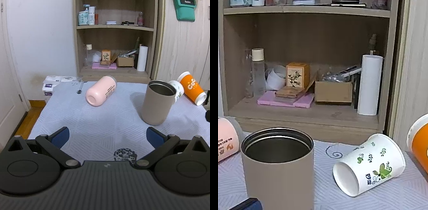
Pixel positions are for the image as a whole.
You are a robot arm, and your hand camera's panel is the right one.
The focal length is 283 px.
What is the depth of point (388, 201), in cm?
37.0
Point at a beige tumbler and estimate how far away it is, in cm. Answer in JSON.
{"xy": [280, 180], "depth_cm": 25.8}
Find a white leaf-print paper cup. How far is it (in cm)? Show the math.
Location: (369, 164)
Opposite edges: (340, 189), (398, 146)
Apparent size = √((398 - 340)² + (189 - 146)²) = 72 px
Real size ≈ 9.8 cm
Distance = focal length × real size / apparent size = 283 × 9.8 / 72 = 38.5 cm
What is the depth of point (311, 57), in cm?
99.3
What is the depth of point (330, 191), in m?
0.38
